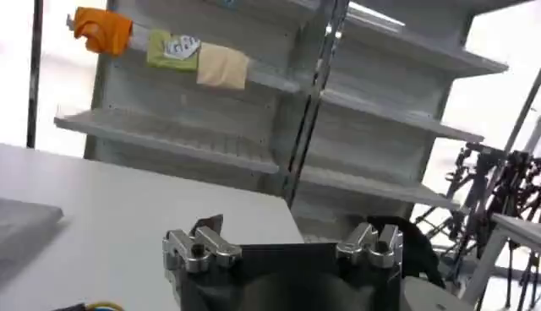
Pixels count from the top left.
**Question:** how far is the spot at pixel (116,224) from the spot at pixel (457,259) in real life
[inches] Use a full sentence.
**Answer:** The Euclidean distance from the spot at pixel (457,259) to the spot at pixel (116,224) measures 64.4 inches.

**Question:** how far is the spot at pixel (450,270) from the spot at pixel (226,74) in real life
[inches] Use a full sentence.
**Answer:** The Euclidean distance from the spot at pixel (226,74) to the spot at pixel (450,270) measures 58.8 inches.

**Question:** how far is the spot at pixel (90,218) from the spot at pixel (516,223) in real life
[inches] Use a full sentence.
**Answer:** The Euclidean distance from the spot at pixel (516,223) to the spot at pixel (90,218) measures 51.6 inches.

